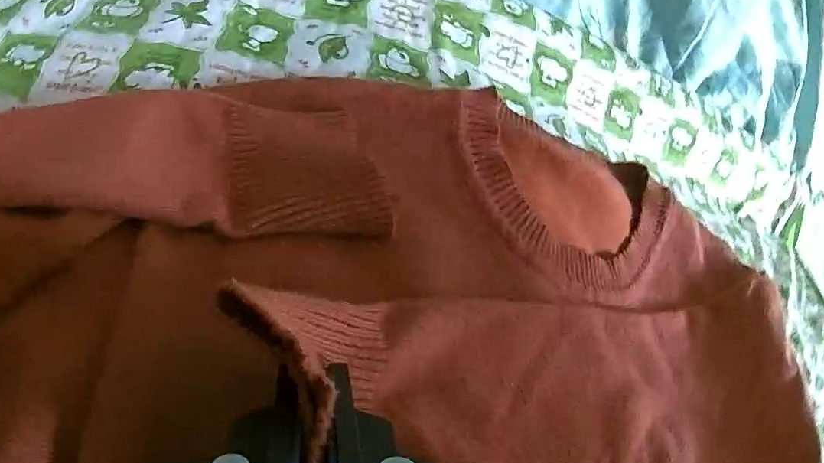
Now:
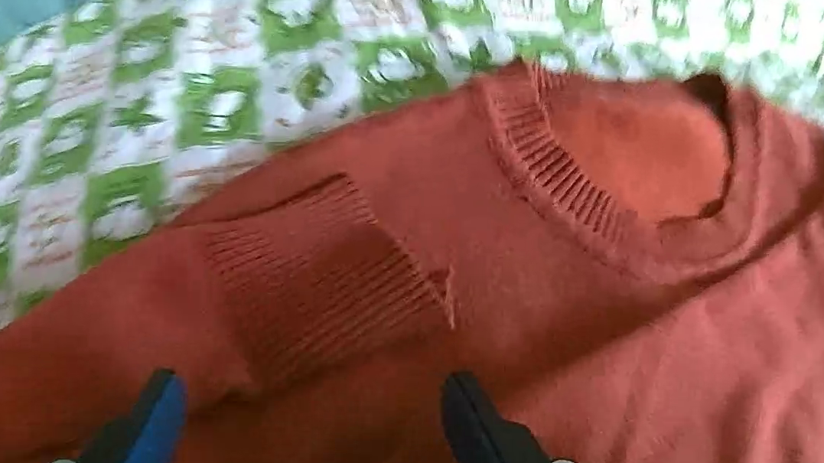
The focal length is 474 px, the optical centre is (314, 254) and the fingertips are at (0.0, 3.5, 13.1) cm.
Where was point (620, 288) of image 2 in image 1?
[522, 271]
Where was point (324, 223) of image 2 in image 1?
[317, 135]
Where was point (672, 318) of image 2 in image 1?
[575, 314]
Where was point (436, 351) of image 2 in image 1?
[374, 254]
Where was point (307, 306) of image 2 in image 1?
[288, 186]
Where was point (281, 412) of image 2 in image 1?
[240, 248]
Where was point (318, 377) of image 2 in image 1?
[279, 235]
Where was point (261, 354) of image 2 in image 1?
[241, 204]
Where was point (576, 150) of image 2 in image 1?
[513, 165]
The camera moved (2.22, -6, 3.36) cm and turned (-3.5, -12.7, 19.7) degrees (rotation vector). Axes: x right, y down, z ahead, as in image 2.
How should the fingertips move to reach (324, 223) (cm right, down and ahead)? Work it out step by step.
In image 1: (317, 135)
Lens distortion: small
With the camera's turn undone = (317, 135) rotated by (3.5, 12.7, -19.7) degrees = (375, 90)
Disparity in y = 90 - 223 = -133 px
Pixels from centre = 90 - 254 = -164 px
Depth = (focal length · move down - pixels from centre · move ahead) / disparity = (474 · (-6) - (-164) · 3.36) / (-133) = (-2844 - (-551.04)) / (-133) = -2292.96 / (-133) = 17.2 cm
Right of the camera = (x - centre x) · depth / focal length = (324 - 314) · 17.2 / 474 = 0.4 cm
Down from the camera = (y - centre y) · depth / focal length = (223 - 254) · 17.2 / 474 = -1.1 cm
From the fingertips = (right, down, depth) - fingertips = (0.4, -1.1, 17.2) - (0.0, 3.5, 13.1) = (0.4, -4.6, 4.1) cm
Would closing now pinch that exact spot? no
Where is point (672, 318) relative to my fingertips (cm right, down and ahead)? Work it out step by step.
In image 1: (575, 314)
Lens distortion: too large to triangulate
Depth by eye ≈ 14.5 cm
Right of the camera ≈ 14.0 cm
Down from the camera ≈ 2.5 cm
From the fingertips = (right, down, depth) - fingertips = (14.0, 2.5, 14.5) - (0.0, 3.5, 13.1) = (14.0, -1.0, 1.4) cm
Would closing now pinch that exact spot? no
